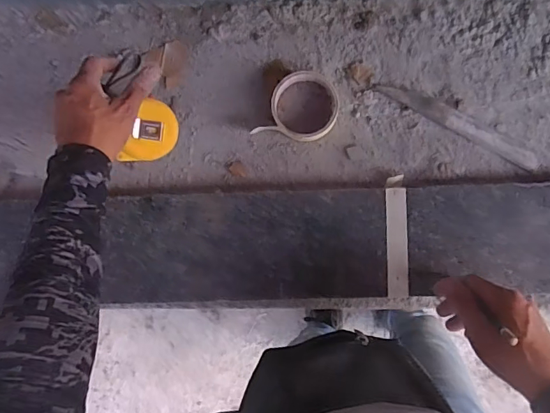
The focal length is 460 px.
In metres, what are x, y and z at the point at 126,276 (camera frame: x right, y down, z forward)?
(-0.185, 0.087, 0.587)

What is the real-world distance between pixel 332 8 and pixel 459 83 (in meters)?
0.194

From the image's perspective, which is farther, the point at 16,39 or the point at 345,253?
the point at 16,39

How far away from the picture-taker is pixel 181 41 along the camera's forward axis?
615 mm

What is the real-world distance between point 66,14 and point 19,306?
427mm

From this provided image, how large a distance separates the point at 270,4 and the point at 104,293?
0.428m

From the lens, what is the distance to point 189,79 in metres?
0.612

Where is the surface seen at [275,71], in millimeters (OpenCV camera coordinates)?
(2, -177, 603)

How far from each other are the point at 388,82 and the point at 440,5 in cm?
12.1

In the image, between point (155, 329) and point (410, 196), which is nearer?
point (410, 196)

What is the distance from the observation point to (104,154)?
0.479 metres

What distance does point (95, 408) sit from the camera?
1.397m

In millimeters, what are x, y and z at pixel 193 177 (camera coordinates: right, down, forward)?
(-106, -38, 609)

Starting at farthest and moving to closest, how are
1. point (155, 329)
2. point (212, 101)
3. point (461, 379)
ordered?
point (155, 329)
point (461, 379)
point (212, 101)

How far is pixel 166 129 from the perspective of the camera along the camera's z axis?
1.818 feet

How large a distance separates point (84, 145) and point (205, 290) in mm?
228

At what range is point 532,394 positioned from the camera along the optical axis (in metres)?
0.397

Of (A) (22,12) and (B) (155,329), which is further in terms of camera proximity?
(B) (155,329)

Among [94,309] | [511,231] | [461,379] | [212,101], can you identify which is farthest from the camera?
[461,379]

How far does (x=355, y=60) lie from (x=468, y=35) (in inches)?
5.90

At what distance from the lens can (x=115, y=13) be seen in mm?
627

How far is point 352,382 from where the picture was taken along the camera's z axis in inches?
17.49

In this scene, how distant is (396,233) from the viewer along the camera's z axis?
558mm
